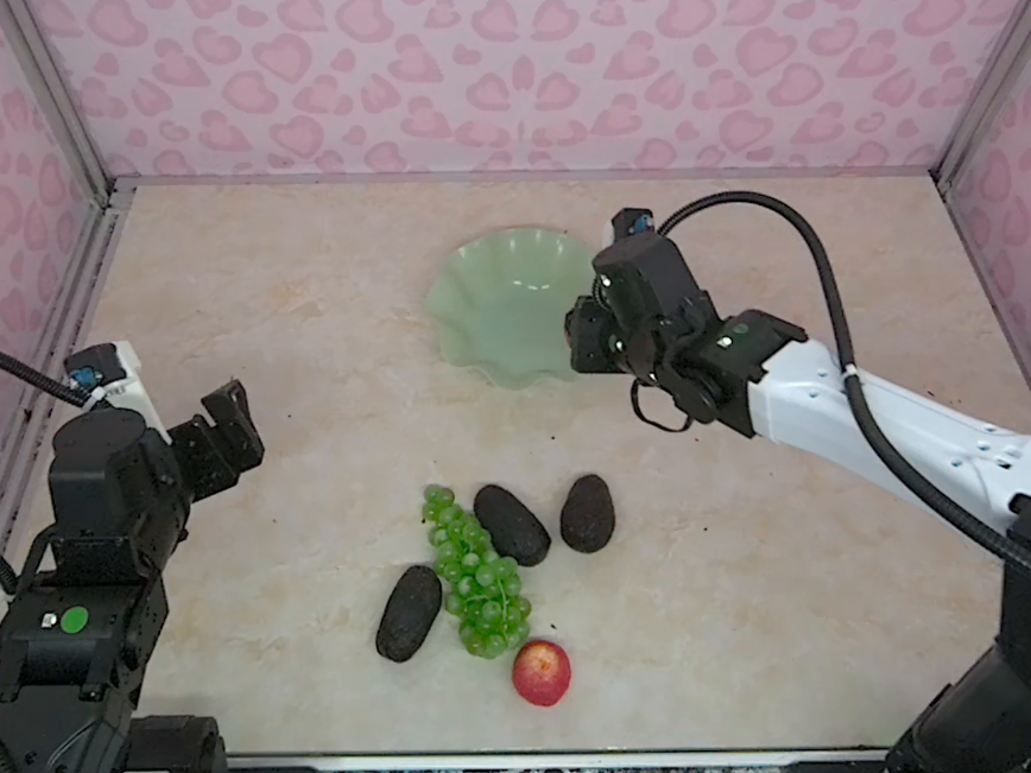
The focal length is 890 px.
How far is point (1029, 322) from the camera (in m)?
1.111
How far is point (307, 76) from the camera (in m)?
1.143
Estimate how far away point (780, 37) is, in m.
1.101
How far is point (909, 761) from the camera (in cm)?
66.2
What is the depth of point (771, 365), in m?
0.600
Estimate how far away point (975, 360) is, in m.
1.043
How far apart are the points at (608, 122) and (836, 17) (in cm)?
30.7
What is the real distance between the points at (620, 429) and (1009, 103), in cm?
66.3
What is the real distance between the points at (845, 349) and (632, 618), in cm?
41.0
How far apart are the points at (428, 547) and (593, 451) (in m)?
0.207
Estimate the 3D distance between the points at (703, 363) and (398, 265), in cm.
58.4
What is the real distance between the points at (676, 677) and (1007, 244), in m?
0.728
